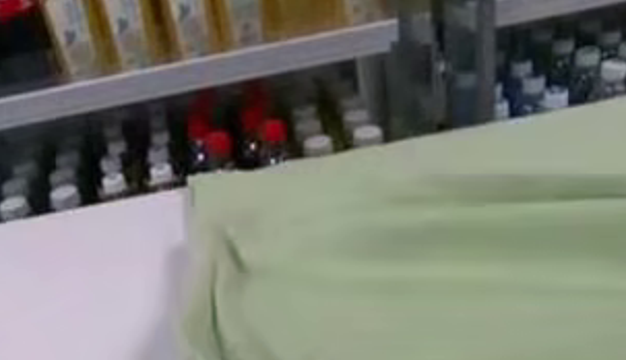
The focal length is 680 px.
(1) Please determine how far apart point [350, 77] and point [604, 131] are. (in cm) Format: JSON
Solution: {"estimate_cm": 76.3}
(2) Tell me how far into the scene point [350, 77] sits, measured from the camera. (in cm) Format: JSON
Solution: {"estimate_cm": 114.2}
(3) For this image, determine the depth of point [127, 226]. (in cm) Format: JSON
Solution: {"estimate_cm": 34.4}
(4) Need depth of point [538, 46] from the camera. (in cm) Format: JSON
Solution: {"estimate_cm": 115.5}
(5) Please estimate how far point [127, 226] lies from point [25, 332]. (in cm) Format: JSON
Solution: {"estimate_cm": 8.5}
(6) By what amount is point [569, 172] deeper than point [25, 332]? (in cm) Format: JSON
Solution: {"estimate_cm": 7.8}
